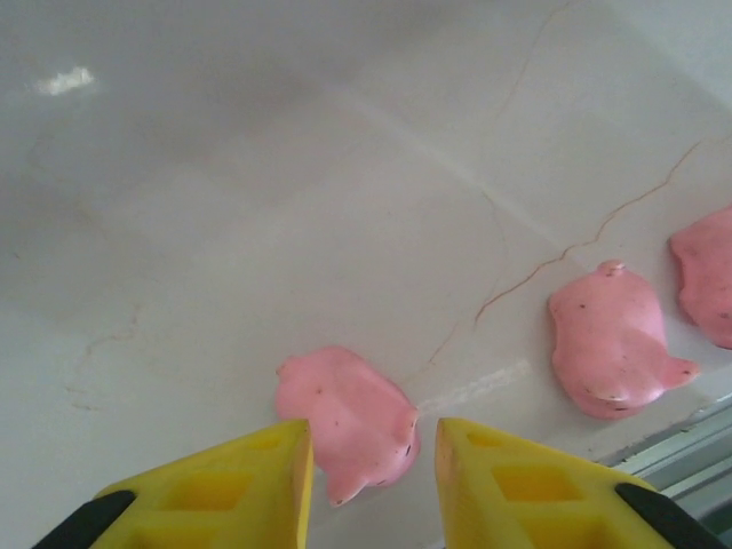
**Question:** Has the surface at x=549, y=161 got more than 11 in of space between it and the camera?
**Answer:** no

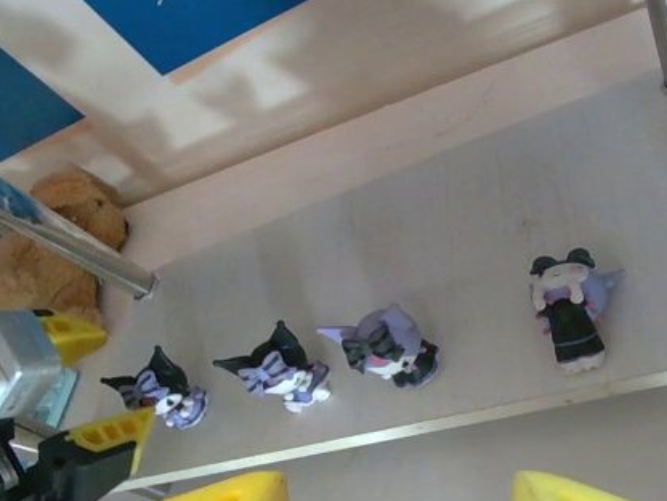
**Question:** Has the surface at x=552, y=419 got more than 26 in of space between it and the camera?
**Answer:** no

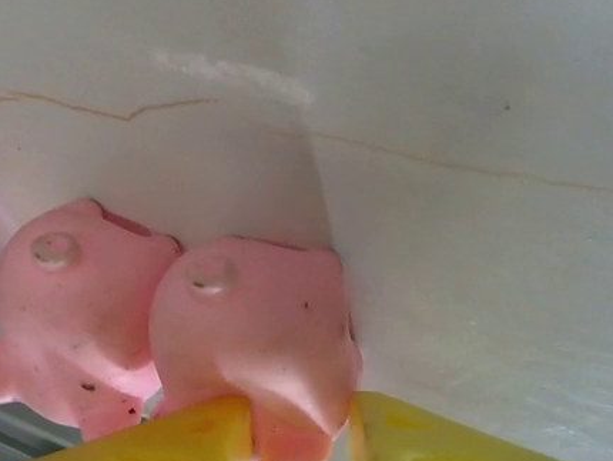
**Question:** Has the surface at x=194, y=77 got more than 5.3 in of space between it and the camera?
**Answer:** no

